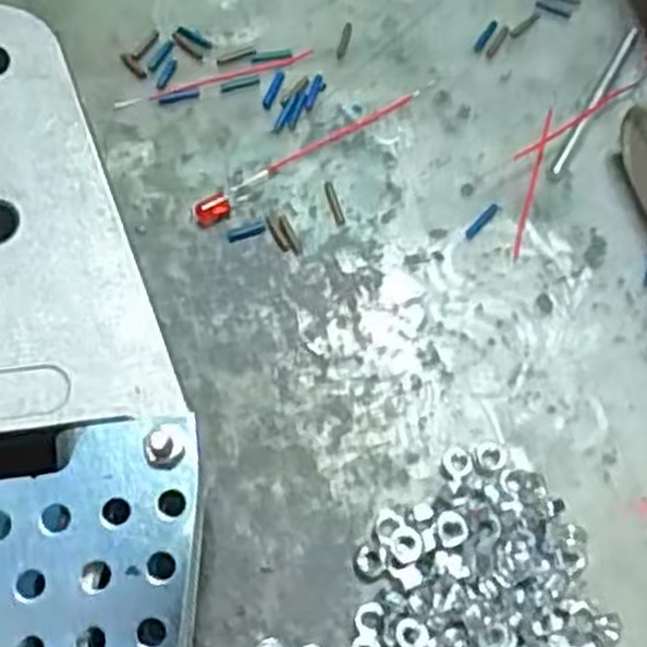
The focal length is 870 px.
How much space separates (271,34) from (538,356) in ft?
0.37

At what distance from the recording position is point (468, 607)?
7.08 inches

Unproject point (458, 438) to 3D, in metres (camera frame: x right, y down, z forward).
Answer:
(0.031, 0.026, 0.197)

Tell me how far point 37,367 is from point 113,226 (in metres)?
0.03

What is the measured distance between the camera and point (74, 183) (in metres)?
0.17

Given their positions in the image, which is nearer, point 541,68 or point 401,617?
point 401,617

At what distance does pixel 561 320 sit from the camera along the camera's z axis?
0.21 meters

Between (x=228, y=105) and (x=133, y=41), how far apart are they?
0.03 meters

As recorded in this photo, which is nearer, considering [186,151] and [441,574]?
[441,574]

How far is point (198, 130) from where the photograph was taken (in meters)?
0.22

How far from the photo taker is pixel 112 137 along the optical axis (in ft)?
0.72

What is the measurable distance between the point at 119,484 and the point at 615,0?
187 mm

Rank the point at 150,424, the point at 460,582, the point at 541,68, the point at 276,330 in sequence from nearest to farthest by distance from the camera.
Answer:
the point at 150,424 < the point at 460,582 < the point at 276,330 < the point at 541,68

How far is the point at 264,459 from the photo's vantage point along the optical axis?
7.69 inches

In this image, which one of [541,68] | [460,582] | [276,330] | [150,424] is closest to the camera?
[150,424]

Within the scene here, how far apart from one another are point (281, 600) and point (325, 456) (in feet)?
0.10

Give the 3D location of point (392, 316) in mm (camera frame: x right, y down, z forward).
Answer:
(17, -2, 206)

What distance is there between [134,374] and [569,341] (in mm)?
104

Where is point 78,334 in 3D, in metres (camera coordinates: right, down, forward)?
(-0.046, 0.002, 0.165)

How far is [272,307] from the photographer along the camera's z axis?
20.7 centimetres

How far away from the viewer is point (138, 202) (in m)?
0.21

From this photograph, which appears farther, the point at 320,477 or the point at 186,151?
the point at 186,151

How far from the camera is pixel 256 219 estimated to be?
0.699ft
